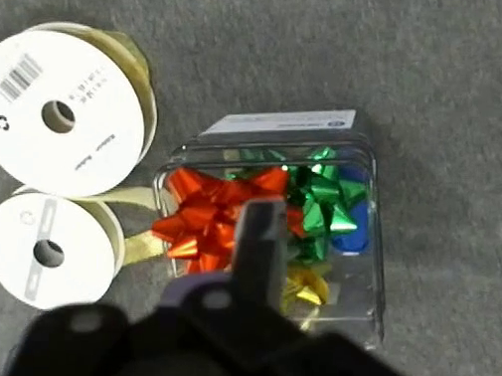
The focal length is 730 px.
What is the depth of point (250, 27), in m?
0.408
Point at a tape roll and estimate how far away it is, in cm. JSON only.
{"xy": [61, 89], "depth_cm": 40.8}
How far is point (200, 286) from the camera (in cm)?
11.7
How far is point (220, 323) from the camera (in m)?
0.109
